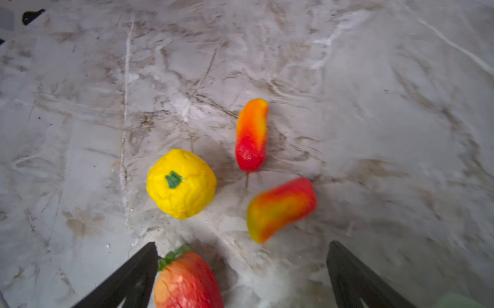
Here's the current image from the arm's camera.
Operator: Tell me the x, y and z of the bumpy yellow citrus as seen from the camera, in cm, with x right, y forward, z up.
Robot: (-5.6, 15.6, -2.8)
